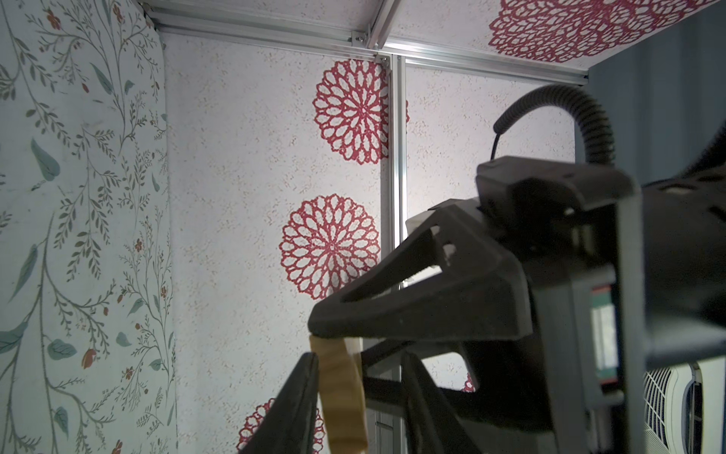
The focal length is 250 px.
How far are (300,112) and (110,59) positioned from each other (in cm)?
27.6

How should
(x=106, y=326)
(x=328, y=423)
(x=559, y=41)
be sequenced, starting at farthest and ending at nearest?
(x=559, y=41) → (x=106, y=326) → (x=328, y=423)

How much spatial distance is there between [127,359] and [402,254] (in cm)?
37.7

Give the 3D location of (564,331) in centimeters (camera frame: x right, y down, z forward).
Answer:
(5.4, 2.8, 6.7)

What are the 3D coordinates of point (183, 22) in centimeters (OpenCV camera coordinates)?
(-30.6, -32.3, 43.8)

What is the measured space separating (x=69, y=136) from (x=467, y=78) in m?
0.678

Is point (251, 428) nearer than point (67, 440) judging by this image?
No

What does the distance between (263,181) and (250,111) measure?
0.413 ft

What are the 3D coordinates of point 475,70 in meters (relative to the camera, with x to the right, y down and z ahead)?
(0.267, -0.326, 0.585)

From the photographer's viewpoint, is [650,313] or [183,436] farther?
[183,436]

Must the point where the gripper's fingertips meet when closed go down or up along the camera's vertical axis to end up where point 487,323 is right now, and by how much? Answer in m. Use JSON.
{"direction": "up", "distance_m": 0.023}

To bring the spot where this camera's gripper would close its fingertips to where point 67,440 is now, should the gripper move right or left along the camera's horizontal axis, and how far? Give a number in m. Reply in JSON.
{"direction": "left", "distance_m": 0.254}

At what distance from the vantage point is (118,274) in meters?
0.289

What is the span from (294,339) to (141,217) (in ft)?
1.087

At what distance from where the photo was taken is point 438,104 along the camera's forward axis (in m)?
0.579

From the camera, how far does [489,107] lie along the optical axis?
2.008ft

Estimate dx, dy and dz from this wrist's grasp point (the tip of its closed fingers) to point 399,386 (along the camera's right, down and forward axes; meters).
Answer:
(0.018, 0.014, 0.012)

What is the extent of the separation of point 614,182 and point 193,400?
63.6cm

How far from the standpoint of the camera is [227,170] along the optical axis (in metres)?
0.474

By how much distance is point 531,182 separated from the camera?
77 mm

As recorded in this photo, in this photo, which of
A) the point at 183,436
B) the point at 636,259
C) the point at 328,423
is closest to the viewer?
the point at 636,259

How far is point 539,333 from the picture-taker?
0.069 m

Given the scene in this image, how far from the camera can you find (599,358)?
70 mm

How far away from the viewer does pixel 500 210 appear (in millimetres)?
91

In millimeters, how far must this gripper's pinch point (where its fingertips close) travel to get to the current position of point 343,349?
8

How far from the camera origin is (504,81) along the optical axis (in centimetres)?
62.1

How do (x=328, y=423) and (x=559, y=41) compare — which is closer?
(x=328, y=423)
